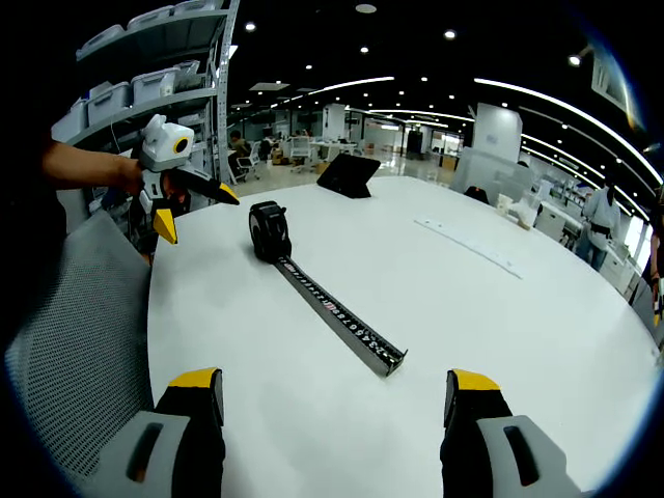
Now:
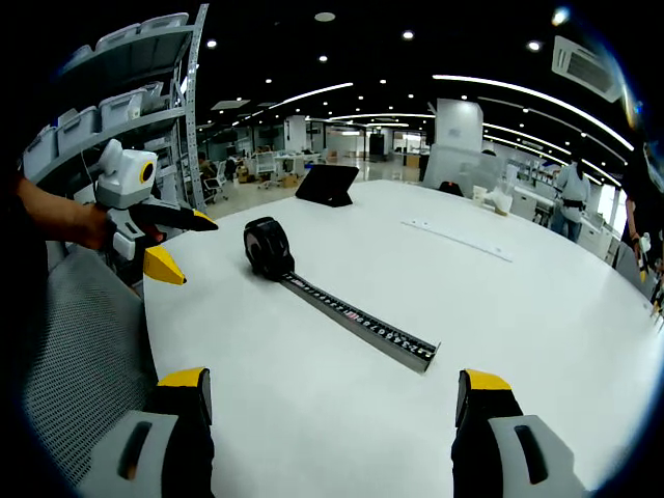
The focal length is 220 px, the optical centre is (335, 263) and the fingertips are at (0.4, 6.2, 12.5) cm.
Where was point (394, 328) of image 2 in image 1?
[366, 325]
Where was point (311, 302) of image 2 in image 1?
[297, 287]
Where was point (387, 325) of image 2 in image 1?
[360, 321]
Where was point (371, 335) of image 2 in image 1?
[343, 329]
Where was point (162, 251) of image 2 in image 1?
[168, 215]
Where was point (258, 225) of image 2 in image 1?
[260, 208]
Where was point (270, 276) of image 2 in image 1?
[265, 257]
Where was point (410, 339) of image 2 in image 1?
[379, 340]
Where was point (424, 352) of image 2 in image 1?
[389, 356]
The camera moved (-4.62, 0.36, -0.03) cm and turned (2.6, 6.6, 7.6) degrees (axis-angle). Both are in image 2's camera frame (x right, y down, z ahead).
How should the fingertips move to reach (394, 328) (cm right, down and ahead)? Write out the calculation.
In image 1: (366, 325)
Lens distortion: small
With the camera's turn undone = (366, 325) rotated by (-2.6, -6.6, -7.6) degrees = (349, 332)
Parallax in x = 349 - 394 = -45 px
Pixels from centre = 349 - 335 = 14 px
Depth = (focal length * move right - pixels from centre * move ahead) / parallax = (220 * (-4.62) - 14 * (-0.03)) / (-45) = (-1016.4 - (-0.42)) / (-45) = -1015.98 / (-45) = 22.6 cm
Right of the camera: about 6.5 cm
Down from the camera: about 7.0 cm
From the fingertips = (right, down, depth) - fingertips = (6.5, 7.0, 22.6) - (0.4, 6.2, 12.5) = (6.1, 0.8, 10.1) cm
Would the fingertips close on that exact spot? no
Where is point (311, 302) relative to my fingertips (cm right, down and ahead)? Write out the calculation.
In image 1: (297, 287)
Lens distortion: small
With the camera's turn undone = (297, 287) rotated by (-2.6, -6.6, -7.6) degrees = (274, 305)
Parallax in x = 274 - 311 = -37 px
Pixels from centre = 274 - 335 = -61 px
Depth = (focal length * move right - pixels from centre * move ahead) / parallax = (220 * (-4.62) - (-61) * (-0.03)) / (-37) = (-1016.4 - 1.83) / (-37) = -1018.23 / (-37) = 27.5 cm
Right of the camera = (x - centre x) * depth / focal length = (311 - 335) * 27.5 / 220 = -3.0 cm
Down from the camera = (y - centre y) * depth / focal length = (302 - 263) * 27.5 / 220 = 4.9 cm
From the fingertips = (right, down, depth) - fingertips = (-3.0, 4.9, 27.5) - (0.4, 6.2, 12.5) = (-3.4, -1.3, 15.0) cm
Would the fingertips close on that exact spot? no
